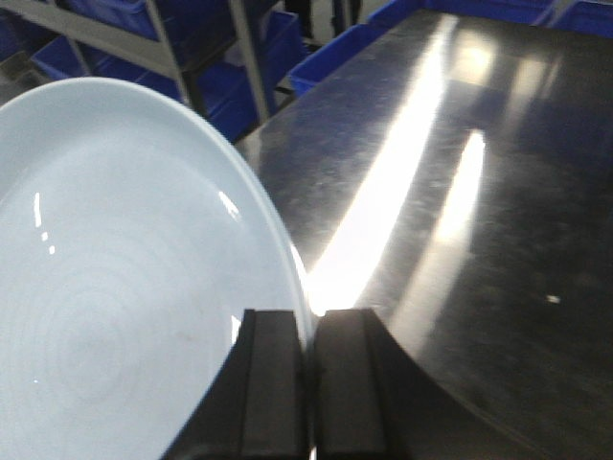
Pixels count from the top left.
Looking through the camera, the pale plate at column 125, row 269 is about 169 mm away.
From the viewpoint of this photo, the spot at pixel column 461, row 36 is 694 mm away.
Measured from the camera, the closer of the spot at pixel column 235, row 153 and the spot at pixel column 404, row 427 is the spot at pixel column 404, row 427.
